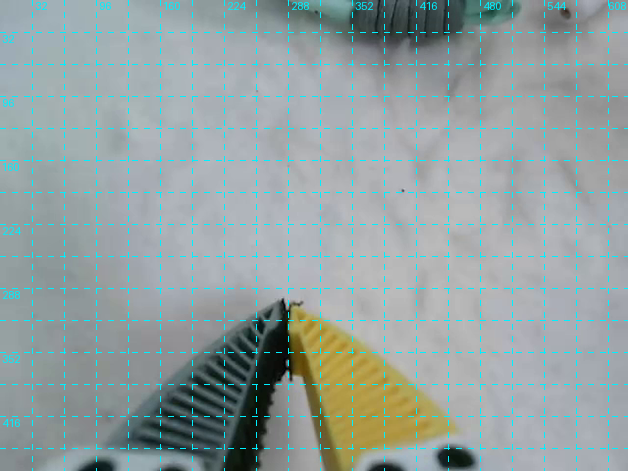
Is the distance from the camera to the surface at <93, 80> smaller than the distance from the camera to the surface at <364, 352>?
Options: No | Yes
No
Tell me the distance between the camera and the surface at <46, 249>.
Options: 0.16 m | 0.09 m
0.16 m
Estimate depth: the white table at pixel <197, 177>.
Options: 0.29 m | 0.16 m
0.16 m
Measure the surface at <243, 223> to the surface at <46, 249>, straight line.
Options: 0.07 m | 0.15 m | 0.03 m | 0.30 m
0.07 m
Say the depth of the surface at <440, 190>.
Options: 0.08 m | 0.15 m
0.15 m
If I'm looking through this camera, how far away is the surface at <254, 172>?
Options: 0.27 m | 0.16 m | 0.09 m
0.16 m
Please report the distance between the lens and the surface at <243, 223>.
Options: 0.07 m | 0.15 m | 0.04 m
0.15 m
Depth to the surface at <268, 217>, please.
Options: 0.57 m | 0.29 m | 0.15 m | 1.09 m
0.15 m
